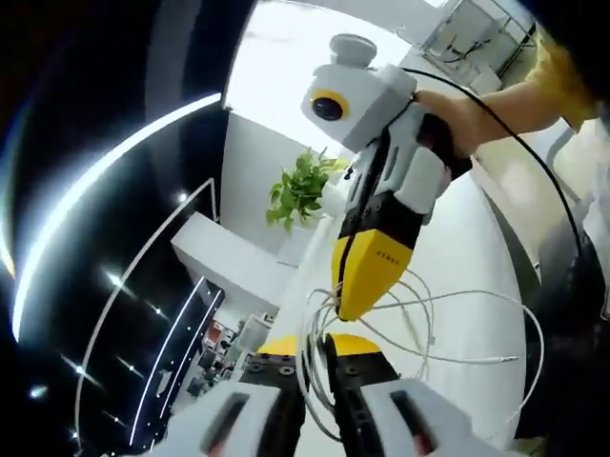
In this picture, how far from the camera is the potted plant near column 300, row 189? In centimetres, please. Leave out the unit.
89
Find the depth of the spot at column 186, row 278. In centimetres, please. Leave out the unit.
389
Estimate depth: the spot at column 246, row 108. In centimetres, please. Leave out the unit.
212
